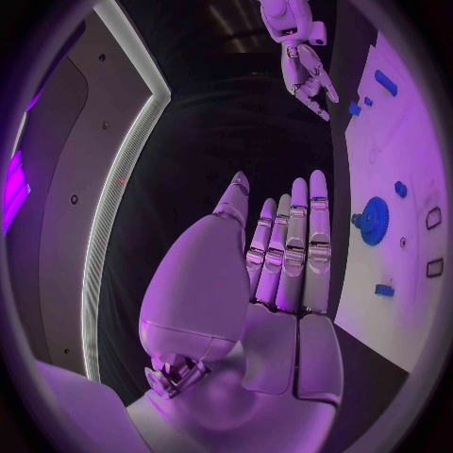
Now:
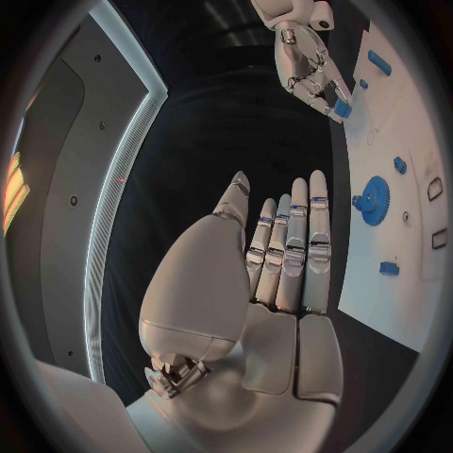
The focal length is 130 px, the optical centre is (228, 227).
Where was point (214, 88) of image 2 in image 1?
[217, 93]
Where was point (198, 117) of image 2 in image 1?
[201, 121]
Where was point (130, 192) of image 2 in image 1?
[131, 193]
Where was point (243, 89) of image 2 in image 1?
[246, 95]
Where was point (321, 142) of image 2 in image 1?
[322, 152]
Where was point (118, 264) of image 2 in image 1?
[117, 264]
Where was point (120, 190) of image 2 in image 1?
[121, 191]
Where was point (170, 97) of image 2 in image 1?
[173, 100]
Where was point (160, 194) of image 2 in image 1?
[161, 197]
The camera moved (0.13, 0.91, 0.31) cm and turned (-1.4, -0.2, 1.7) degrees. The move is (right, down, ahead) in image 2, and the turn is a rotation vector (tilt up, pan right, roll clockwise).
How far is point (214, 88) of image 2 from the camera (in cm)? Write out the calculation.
Same point in image 1: (217, 93)
Lens distortion: too large to triangulate
Depth by eye ≈ 83.9 cm
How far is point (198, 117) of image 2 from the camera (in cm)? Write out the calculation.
Same point in image 1: (201, 121)
Lens distortion: too large to triangulate
Depth by eye ≈ 81.3 cm
